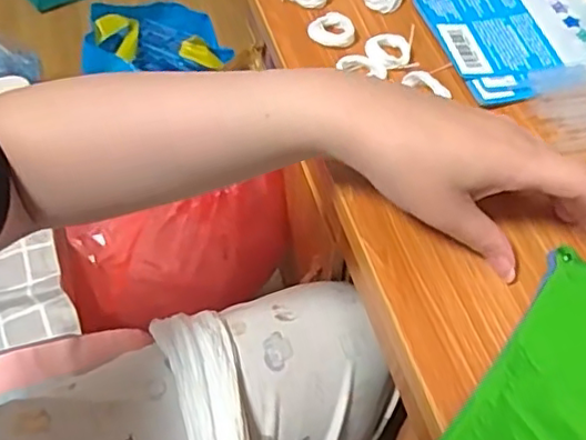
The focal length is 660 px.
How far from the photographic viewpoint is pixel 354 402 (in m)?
0.577

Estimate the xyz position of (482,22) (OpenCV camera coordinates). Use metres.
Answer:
(0.139, -0.145, 0.462)

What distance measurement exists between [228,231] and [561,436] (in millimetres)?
455

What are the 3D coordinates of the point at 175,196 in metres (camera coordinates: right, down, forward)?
(-0.068, -0.016, 0.398)

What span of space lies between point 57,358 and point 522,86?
0.481 m

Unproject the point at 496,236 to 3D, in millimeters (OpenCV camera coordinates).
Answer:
(109, 8, 348)

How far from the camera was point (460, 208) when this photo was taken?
33.8 centimetres

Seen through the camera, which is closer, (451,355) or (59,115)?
(451,355)

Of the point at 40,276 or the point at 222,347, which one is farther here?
the point at 40,276

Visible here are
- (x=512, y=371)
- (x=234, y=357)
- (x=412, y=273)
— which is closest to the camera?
(x=512, y=371)

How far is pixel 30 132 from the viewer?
39.3 cm

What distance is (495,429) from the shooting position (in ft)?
1.055

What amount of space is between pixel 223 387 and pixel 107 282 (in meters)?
0.287

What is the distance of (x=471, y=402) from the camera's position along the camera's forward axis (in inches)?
12.94

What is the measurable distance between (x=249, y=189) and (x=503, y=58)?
339 mm

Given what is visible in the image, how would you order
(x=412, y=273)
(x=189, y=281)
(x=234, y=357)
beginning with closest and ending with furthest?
(x=412, y=273), (x=234, y=357), (x=189, y=281)

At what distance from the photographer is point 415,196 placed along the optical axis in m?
0.340

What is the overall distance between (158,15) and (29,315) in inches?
26.80

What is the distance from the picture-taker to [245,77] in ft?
1.193

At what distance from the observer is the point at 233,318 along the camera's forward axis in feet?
1.957

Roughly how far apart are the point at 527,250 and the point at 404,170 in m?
0.099

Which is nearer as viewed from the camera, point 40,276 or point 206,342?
point 206,342

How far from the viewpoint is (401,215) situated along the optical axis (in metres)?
0.384
